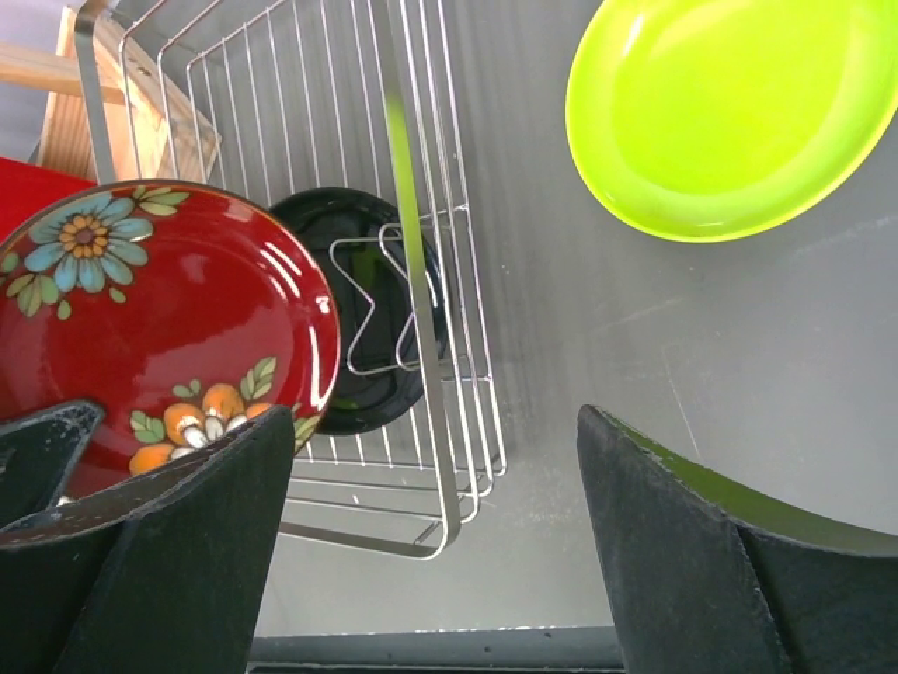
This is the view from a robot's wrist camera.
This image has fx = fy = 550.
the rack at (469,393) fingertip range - 0.244m.
